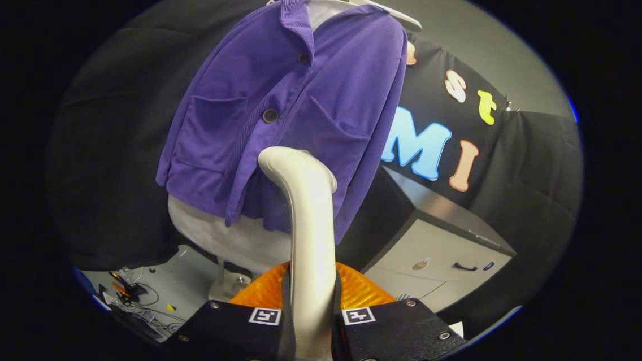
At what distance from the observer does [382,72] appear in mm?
241

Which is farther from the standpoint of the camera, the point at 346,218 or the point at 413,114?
the point at 413,114

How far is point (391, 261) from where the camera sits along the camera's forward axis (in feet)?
1.080

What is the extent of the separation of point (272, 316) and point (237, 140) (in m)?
0.257

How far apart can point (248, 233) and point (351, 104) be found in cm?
28.2

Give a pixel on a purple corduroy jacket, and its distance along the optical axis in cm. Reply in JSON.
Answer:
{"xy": [289, 113], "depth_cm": 23.4}

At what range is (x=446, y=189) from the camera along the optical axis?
0.823m

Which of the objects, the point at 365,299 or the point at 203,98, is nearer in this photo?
the point at 365,299

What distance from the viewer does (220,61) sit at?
217 mm

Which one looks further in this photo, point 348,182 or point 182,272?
point 182,272

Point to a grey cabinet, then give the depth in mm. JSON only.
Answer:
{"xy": [441, 249], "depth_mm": 304}

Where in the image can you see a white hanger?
(365, 0)

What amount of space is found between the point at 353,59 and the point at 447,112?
2.698ft

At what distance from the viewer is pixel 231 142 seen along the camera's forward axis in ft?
0.829

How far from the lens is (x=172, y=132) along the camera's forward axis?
0.250 m

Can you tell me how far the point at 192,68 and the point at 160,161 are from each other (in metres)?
0.652

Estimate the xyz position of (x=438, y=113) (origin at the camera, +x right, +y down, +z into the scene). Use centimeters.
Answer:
(59.9, -38.8, 74.6)

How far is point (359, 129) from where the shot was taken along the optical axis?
0.262m

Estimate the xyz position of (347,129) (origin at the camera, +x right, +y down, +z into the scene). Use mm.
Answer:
(39, -85, 260)

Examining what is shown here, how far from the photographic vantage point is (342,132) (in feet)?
0.836

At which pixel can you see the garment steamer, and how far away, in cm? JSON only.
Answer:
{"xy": [308, 221], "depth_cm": 12.2}

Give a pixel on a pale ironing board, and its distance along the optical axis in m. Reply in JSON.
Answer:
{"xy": [226, 235], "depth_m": 0.279}
